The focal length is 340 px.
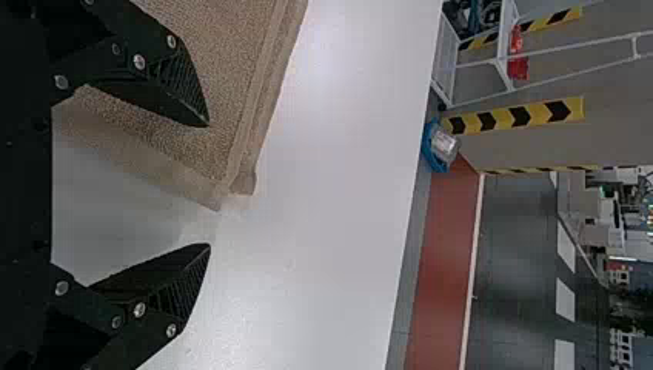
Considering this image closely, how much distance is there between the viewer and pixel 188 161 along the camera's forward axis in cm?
19.8

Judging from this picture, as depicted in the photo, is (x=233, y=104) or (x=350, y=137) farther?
(x=350, y=137)

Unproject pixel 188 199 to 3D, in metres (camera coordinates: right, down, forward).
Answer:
(-0.085, 0.010, 0.199)

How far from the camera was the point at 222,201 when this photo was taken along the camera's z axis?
215 mm

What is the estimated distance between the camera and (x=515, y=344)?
354.6 cm

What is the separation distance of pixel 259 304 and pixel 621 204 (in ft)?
37.806

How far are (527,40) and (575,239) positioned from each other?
21.121ft

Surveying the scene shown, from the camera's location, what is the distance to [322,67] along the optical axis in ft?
0.944

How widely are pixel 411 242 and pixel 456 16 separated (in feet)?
5.869

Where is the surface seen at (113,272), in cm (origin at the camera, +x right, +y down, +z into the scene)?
(-11.1, 4.5, 16.9)

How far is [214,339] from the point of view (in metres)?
0.207

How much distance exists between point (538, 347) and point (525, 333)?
2.312 ft

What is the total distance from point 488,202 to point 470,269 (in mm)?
705

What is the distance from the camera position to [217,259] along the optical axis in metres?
0.211

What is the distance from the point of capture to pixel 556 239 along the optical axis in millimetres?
5626

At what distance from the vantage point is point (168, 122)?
18.8cm

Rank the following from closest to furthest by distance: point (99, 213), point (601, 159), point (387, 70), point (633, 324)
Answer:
1. point (99, 213)
2. point (387, 70)
3. point (601, 159)
4. point (633, 324)

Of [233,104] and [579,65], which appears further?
[579,65]

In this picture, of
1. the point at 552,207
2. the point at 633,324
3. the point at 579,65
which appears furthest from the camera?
the point at 633,324

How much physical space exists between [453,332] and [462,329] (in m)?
0.178

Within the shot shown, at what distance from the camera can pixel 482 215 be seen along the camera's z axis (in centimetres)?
290.0

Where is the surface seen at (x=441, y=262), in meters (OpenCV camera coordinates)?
(0.743, 0.536, 2.260)
